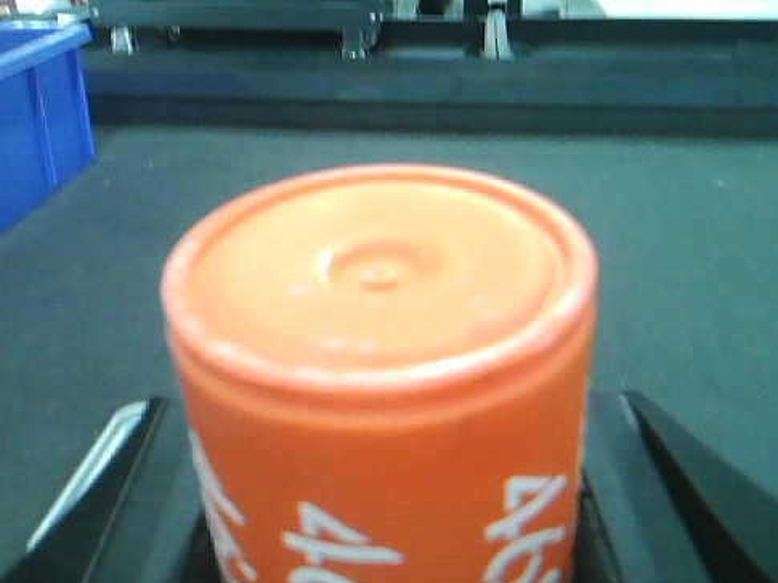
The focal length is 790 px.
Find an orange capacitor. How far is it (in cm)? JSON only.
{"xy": [382, 386], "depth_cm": 6.6}
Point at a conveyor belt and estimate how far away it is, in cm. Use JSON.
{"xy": [706, 241], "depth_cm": 80.9}
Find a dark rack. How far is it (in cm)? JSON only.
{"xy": [251, 10], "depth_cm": 186.5}
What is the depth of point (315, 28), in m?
1.86
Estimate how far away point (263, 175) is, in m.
1.00
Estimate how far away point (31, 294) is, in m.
0.73
